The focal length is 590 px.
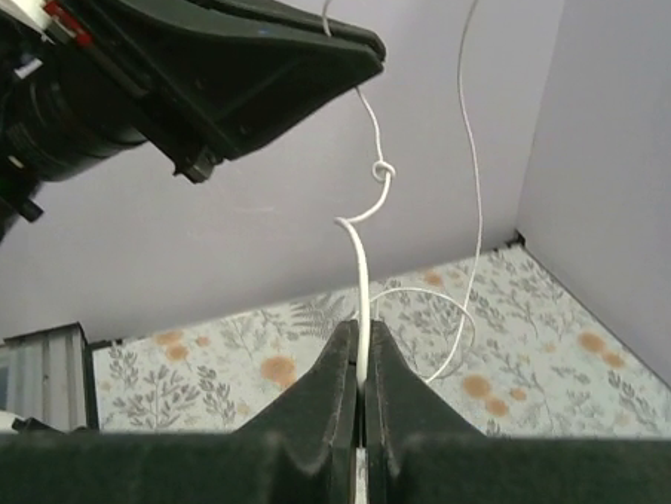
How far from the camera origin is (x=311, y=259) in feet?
3.03

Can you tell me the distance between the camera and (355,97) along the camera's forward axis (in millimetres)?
792

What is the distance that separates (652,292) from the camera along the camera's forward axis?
0.79 m

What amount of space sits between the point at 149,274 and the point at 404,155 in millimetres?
409

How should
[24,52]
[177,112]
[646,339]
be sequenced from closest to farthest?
[177,112] → [24,52] → [646,339]

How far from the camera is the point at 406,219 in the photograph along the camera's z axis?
37.50 inches

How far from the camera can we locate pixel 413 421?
82 mm

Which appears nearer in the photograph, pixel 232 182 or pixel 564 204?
pixel 232 182

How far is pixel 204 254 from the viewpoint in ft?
2.79

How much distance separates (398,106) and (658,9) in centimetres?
34.8

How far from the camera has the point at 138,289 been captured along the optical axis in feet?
2.77

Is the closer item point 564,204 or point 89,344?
point 89,344

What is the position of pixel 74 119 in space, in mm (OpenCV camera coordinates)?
(-123, -63, 283)

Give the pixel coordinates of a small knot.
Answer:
(380,170)

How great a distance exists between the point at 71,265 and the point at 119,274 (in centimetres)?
6.1

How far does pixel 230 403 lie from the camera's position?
0.74 m

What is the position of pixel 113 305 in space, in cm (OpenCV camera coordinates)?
(-31.4, 7.6, 84.4)

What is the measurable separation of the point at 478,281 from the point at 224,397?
1.452ft

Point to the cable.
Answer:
[365,266]
